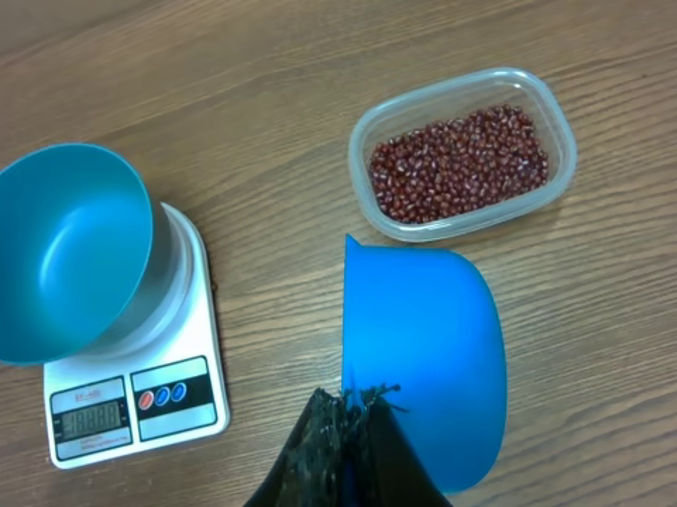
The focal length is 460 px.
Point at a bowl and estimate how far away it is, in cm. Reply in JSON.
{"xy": [450, 99], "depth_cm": 36.3}
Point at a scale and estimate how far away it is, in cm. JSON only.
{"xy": [133, 392], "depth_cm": 37.3}
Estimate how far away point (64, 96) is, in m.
0.503
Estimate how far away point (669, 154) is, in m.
0.387
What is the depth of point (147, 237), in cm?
39.1
